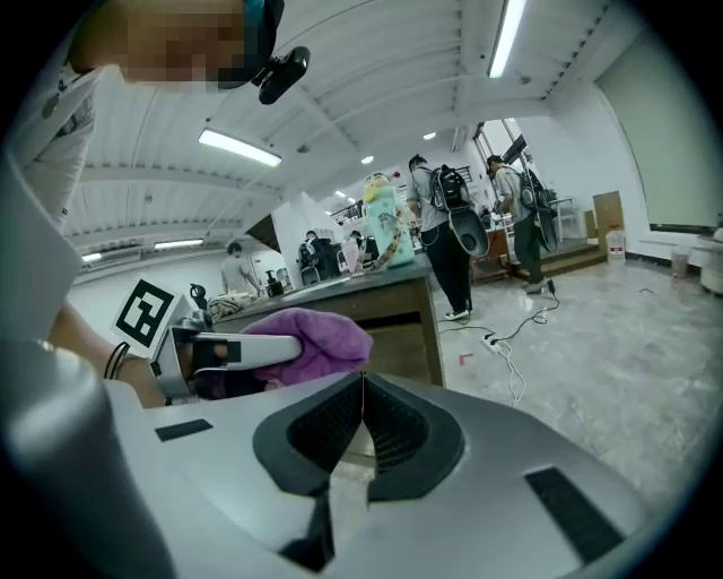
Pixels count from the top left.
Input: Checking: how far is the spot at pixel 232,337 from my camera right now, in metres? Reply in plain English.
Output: The spot at pixel 232,337 appears at a camera distance of 0.130 m.
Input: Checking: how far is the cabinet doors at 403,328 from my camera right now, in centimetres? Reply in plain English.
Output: The cabinet doors at 403,328 appears at a camera distance of 26.9 cm.
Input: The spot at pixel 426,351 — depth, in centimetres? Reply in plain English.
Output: The camera is separated from the spot at pixel 426,351 by 26.4 cm.
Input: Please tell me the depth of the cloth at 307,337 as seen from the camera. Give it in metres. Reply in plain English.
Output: The cloth at 307,337 is at a depth of 0.177 m.
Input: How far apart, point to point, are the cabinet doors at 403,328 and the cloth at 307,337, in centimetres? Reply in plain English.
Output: The cloth at 307,337 lies at a distance from the cabinet doors at 403,328 of about 15.7 cm.
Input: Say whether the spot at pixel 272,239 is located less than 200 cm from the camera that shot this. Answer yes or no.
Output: No.
